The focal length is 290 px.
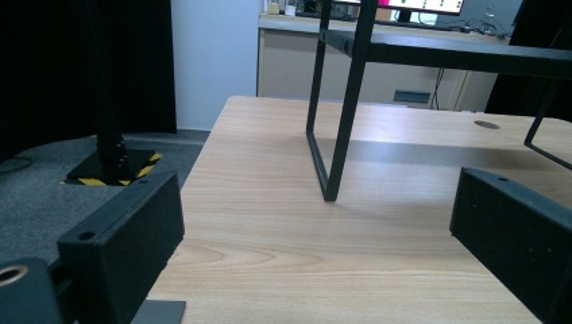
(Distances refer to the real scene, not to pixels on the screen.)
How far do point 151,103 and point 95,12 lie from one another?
0.45 metres

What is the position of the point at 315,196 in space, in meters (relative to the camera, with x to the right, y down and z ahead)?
(0.035, 0.041, 0.353)

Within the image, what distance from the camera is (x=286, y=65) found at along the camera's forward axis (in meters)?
1.64

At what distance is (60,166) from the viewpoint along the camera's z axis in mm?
1511

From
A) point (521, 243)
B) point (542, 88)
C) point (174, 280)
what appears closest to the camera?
point (521, 243)

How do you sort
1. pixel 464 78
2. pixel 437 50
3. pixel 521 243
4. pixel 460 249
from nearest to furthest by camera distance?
pixel 521 243, pixel 437 50, pixel 460 249, pixel 464 78

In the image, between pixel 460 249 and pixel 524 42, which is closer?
pixel 460 249

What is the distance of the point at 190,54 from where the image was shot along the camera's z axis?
61.64 inches

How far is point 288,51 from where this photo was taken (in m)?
1.61

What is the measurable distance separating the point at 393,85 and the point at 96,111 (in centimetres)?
156.3

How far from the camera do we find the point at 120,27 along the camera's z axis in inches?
52.32

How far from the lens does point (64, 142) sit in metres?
1.75

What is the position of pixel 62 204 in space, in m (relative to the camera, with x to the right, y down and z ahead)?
(-0.961, 0.182, 1.249)

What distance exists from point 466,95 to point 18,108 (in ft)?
7.96

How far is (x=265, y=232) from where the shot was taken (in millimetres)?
288

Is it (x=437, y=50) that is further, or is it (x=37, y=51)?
(x=37, y=51)

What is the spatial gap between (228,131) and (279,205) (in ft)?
0.76

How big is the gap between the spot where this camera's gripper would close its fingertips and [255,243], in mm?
178

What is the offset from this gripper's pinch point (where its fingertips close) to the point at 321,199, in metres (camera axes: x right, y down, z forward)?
(0.033, 0.036, 0.236)

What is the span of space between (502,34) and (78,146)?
249.5cm

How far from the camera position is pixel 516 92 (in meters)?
1.49

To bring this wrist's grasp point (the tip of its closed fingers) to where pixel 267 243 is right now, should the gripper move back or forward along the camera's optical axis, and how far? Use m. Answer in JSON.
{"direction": "forward", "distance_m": 0.161}

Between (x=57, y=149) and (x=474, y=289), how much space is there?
206.0cm

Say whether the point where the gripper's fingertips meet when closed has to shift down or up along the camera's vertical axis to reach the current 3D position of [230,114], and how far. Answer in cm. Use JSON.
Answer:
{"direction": "up", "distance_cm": 10.6}

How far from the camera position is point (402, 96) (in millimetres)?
1735

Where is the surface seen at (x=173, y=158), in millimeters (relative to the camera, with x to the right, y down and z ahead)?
(-614, -20, 1592)

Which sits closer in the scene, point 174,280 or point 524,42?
point 174,280
